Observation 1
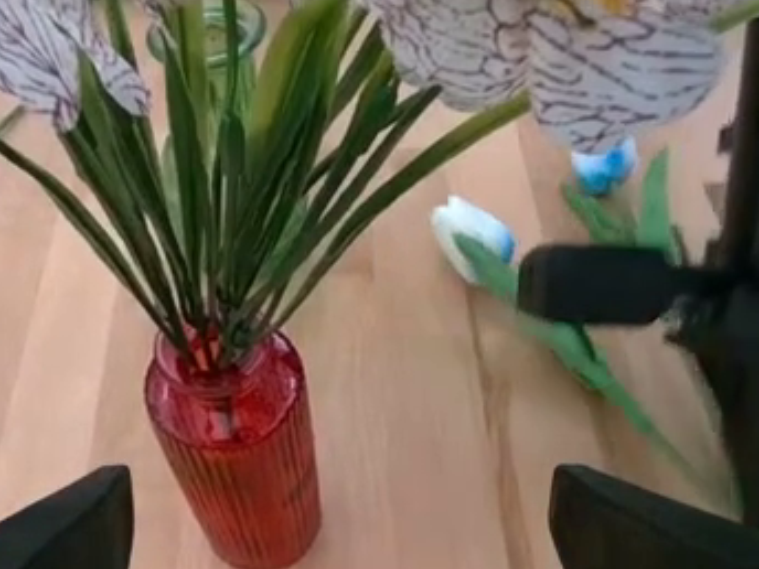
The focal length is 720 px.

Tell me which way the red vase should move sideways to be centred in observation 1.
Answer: right
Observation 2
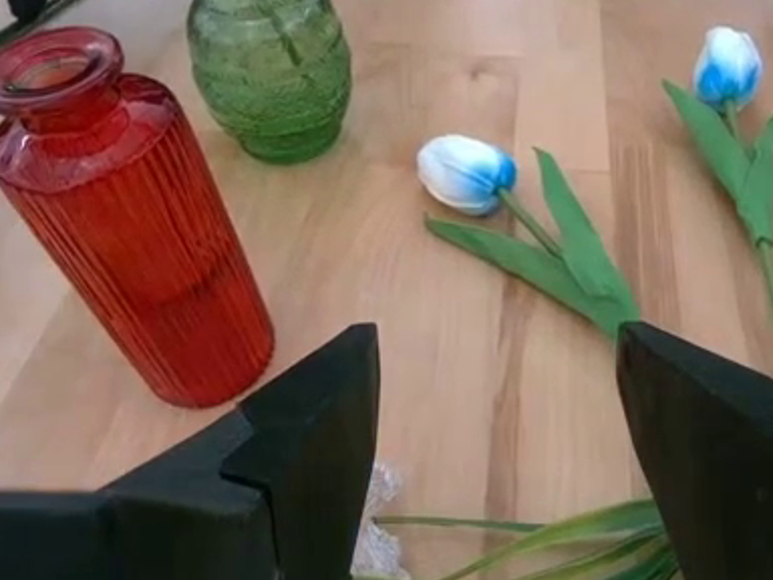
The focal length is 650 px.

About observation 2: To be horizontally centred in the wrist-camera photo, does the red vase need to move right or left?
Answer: right
